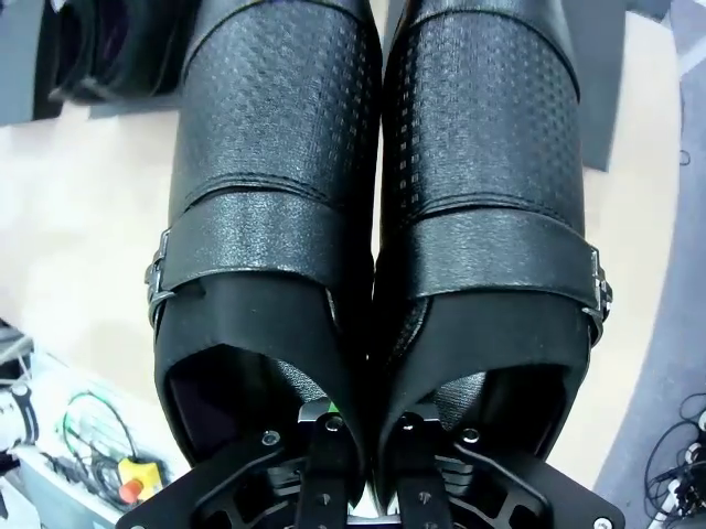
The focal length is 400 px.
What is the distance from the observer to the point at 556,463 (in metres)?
0.36

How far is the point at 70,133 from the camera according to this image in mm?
503

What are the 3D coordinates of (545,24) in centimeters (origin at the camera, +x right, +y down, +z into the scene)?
(6.2, -8.1, 10.2)

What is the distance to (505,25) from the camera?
10.0cm

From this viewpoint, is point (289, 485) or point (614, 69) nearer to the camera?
point (289, 485)

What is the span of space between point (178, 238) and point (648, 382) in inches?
55.21

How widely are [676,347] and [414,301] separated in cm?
138.6

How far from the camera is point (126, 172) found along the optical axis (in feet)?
1.55

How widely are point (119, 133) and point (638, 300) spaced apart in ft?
2.20

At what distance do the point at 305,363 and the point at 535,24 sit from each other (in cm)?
12.2

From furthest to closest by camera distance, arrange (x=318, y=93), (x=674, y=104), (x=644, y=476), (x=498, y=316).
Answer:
(x=644, y=476) → (x=674, y=104) → (x=318, y=93) → (x=498, y=316)

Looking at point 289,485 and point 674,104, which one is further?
point 674,104

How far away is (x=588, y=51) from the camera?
9.99 inches

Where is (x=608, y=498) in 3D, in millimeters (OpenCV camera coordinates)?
(909, 809, 1061)

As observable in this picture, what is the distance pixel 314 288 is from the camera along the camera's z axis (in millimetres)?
98

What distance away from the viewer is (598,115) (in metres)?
0.27

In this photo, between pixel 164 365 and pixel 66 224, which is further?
pixel 66 224

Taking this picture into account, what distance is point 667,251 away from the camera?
32.2 centimetres

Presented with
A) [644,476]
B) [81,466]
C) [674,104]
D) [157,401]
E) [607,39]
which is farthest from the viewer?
[644,476]

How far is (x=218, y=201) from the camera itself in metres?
0.10

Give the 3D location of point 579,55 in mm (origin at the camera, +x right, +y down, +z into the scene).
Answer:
(185, -178, 257)

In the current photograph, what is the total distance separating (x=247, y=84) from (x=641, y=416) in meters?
1.45

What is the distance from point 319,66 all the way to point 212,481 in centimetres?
11.6
